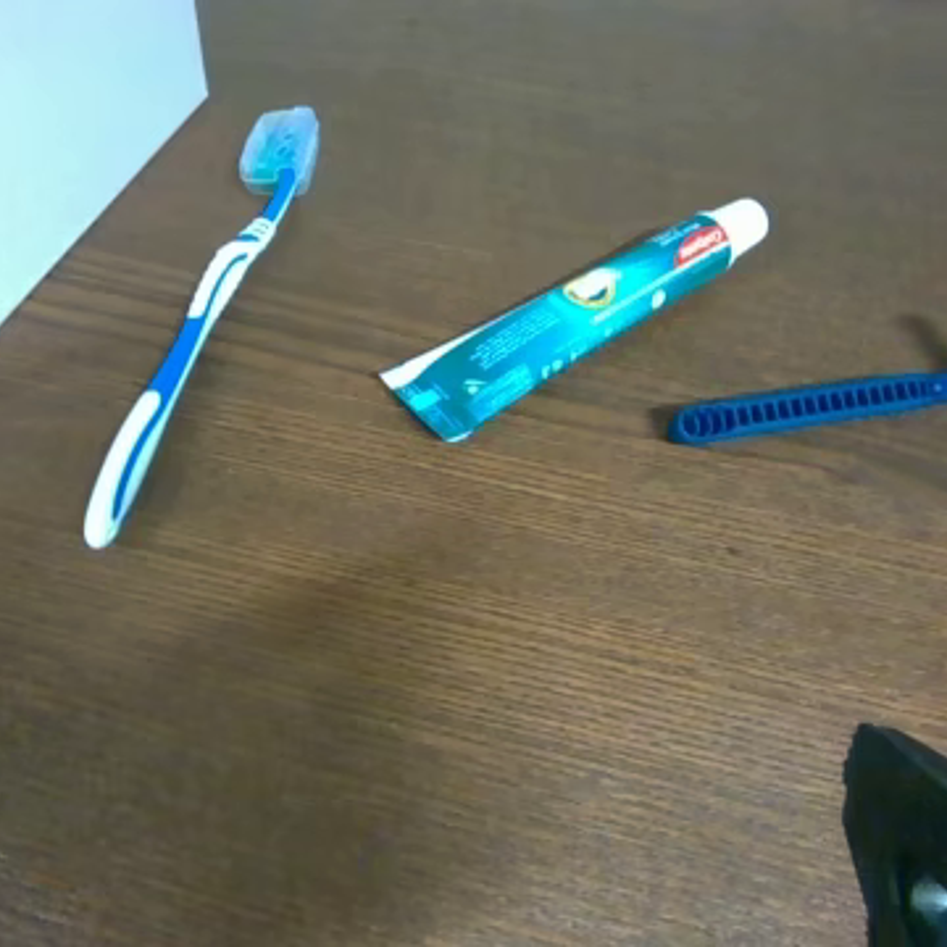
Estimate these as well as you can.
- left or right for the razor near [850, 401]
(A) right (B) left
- A
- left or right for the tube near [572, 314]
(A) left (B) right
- B
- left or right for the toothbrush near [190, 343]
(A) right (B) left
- B
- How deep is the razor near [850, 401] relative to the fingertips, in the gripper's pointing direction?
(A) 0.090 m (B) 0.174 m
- B
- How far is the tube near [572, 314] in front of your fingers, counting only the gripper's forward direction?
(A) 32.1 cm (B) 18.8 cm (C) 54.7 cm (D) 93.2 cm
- B
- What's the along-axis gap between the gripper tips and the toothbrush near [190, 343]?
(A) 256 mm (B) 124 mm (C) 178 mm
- C
